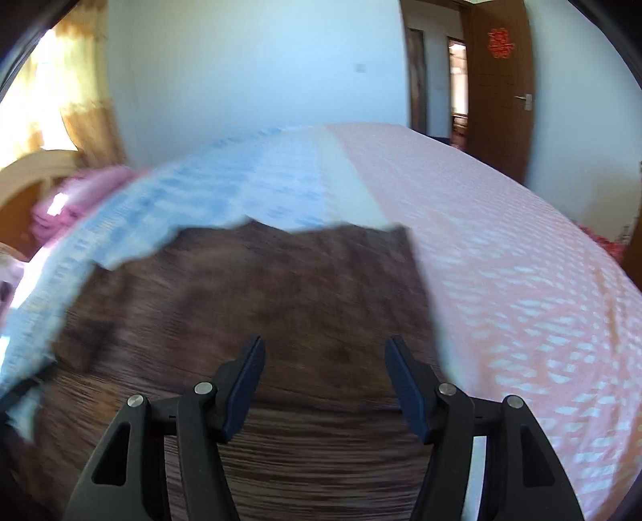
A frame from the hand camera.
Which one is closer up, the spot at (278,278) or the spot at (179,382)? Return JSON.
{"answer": "spot at (179,382)"}
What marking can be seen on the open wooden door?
The door has a red decorative emblem on it.
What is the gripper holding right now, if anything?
Nothing
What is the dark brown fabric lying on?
The bed
